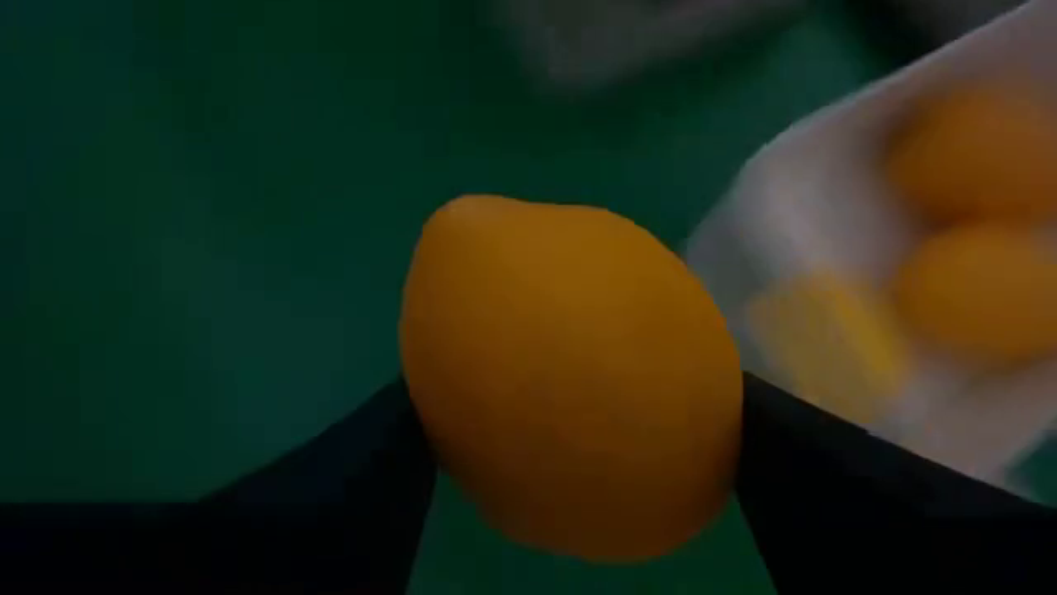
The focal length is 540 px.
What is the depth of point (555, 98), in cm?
25.6
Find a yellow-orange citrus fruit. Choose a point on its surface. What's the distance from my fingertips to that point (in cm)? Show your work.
Where the fingertips would meet: at (584, 392), depth ≈ 10.9 cm
Yellow-orange citrus fruit: at (570, 356), depth ≈ 7.6 cm
Forward = object depth - fingertip depth = 7.6 - 10.9 = -3.3 cm
Right of the fingertips ≈ -0.5 cm
Down from the fingertips ≈ -1.1 cm
Straight-line distance = √(forward² + right² + down²) = √((-3.3)² + (-0.5)² + (-1.1)²) = 3.5 cm
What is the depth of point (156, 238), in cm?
21.3
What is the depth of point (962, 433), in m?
0.190
